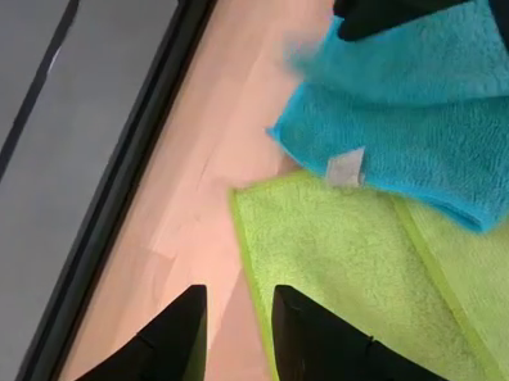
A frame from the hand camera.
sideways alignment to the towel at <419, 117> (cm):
right by 11.7
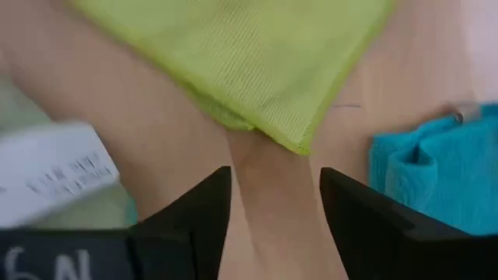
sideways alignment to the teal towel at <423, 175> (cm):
right by 9.1
